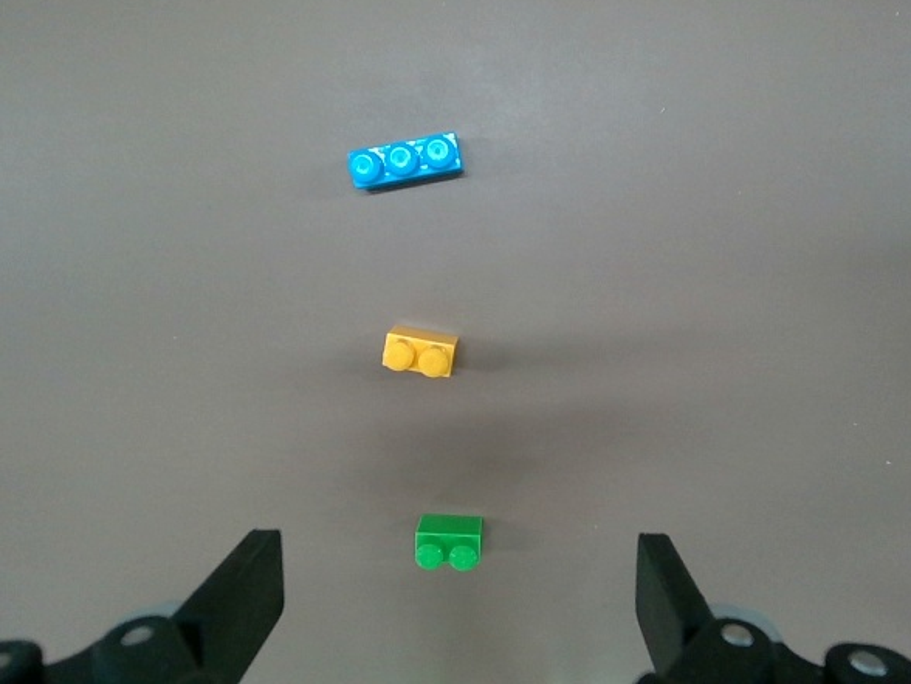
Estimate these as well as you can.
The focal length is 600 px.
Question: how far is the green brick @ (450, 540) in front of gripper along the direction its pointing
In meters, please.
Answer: Approx. 0.401 meters.

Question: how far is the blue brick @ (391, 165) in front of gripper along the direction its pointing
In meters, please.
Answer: Approx. 0.358 meters.

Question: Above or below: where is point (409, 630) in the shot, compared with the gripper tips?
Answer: Below.

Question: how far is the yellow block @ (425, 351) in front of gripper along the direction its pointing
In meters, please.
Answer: Approx. 0.375 meters.

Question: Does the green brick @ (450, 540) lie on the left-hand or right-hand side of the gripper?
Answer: Left.

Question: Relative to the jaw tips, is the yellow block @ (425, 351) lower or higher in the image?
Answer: Higher.

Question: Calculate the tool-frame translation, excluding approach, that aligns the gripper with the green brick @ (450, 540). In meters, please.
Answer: Left 0.039 meters; down 0.188 meters.

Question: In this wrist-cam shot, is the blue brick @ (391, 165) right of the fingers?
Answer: No.

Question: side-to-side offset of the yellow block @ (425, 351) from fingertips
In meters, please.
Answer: Left 0.058 meters.

